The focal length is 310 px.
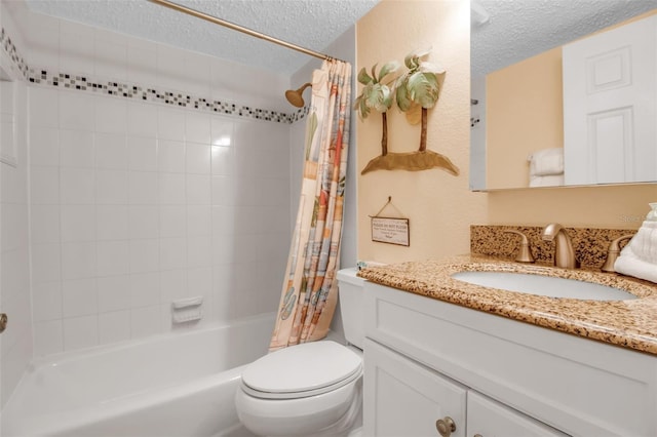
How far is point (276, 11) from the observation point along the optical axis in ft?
5.27

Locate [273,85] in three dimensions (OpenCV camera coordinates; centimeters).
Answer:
(-41, -99, 233)

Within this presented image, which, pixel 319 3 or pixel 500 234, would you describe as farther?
pixel 319 3

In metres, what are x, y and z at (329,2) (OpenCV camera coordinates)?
(0.00, -1.08, 1.55)

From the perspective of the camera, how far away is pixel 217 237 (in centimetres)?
211

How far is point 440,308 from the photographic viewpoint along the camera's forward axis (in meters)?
0.67

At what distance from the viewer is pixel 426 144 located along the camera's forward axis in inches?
52.5

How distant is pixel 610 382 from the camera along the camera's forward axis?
45 centimetres

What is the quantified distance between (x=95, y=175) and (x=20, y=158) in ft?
1.02

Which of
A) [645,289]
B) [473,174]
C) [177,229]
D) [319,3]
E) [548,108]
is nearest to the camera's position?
[645,289]

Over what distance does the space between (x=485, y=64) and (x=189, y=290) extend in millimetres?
1990

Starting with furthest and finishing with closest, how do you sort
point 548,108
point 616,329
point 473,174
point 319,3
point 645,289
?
point 319,3, point 473,174, point 548,108, point 645,289, point 616,329

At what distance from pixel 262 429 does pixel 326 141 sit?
1.31m

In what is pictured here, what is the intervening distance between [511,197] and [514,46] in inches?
19.9

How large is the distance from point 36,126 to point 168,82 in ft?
2.35

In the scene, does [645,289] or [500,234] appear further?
[500,234]

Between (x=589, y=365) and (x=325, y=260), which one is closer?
(x=589, y=365)

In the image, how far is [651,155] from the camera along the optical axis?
0.77 meters

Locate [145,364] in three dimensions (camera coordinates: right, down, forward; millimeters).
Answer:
(-1063, 849, 1804)

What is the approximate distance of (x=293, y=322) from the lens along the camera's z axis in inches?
64.9

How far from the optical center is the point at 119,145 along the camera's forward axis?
1797 mm

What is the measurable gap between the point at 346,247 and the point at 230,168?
989 millimetres

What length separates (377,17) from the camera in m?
1.60
